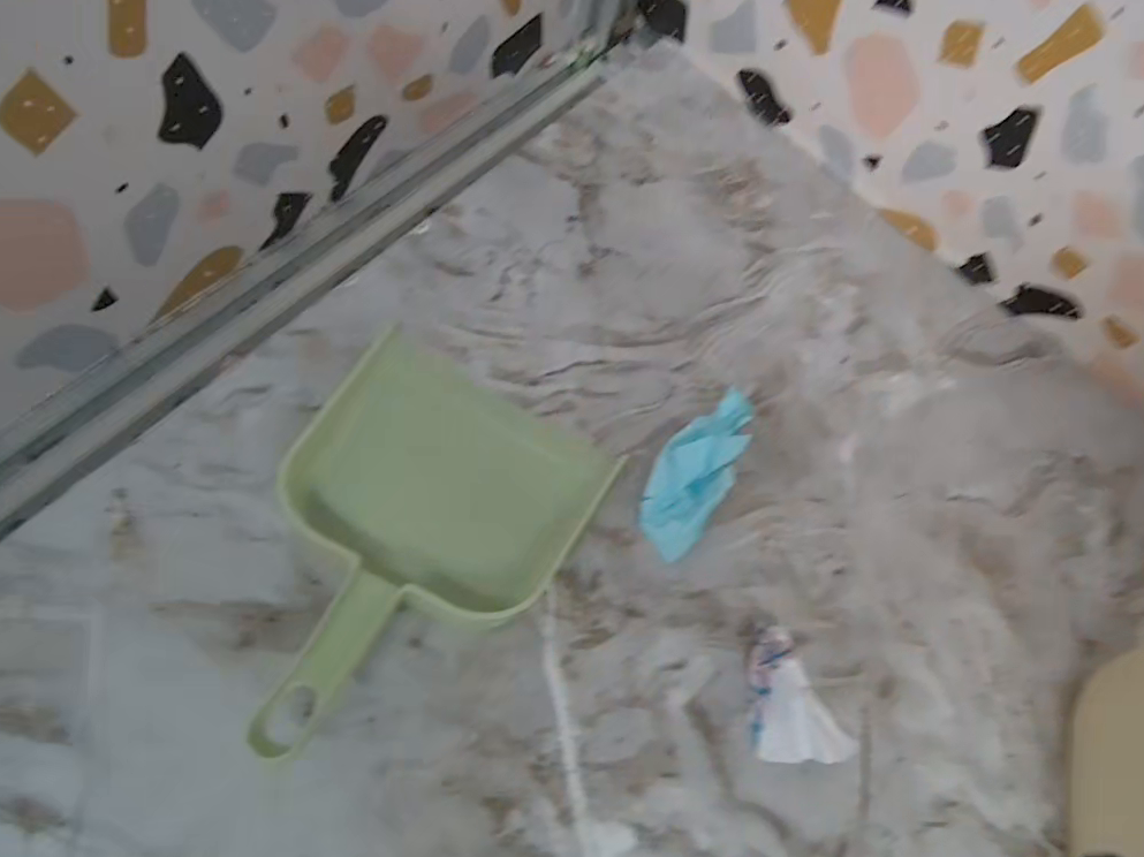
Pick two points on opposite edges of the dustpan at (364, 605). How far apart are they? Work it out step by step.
Real size: about 17.9 cm
Edges: (267, 758), (499, 394)
Size in the image = sqrt((499 - 267)^2 + (758 - 394)^2) = 432 px
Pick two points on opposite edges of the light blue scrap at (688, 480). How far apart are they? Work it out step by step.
Real size: about 8.8 cm
Edges: (651, 544), (742, 392)
Size in the image = sqrt((742 - 651)^2 + (544 - 392)^2) = 177 px
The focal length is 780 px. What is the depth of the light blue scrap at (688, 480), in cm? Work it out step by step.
Depth = focal length * real size / size in the image = 780 * 8.8 / 177 = 38.8 cm
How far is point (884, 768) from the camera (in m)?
0.371
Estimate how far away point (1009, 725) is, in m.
0.404
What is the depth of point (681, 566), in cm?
38.3
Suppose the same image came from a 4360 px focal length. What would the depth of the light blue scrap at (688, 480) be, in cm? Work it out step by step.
Depth = focal length * real size / size in the image = 4360 * 8.8 / 177 = 216.8 cm
